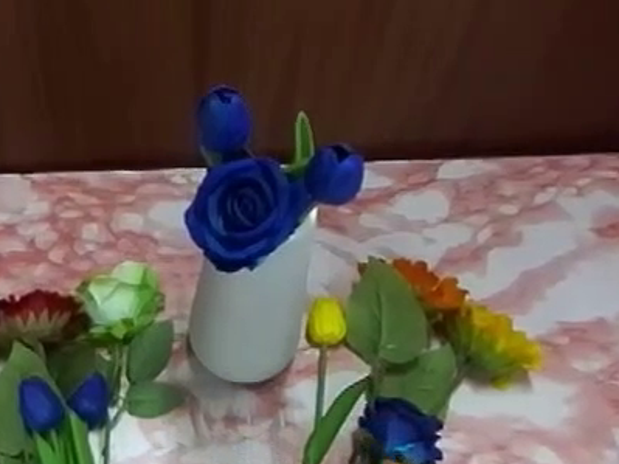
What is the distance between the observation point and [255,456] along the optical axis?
66.9cm

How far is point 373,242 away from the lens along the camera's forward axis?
0.822 m

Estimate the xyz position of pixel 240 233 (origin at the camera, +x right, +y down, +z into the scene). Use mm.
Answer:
(-40, 1, 478)

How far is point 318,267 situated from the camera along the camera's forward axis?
2.582 feet

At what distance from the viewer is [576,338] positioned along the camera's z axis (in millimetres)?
788

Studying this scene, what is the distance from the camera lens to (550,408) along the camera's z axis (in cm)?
74.0

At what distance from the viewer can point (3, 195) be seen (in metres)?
0.786

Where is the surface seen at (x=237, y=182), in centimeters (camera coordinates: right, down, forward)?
(-4.3, -2.9, 48.0)

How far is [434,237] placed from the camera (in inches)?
32.92

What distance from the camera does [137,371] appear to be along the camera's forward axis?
2.267 ft

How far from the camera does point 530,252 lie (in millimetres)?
839

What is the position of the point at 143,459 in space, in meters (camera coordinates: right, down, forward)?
(-0.135, 0.187, 0.650)
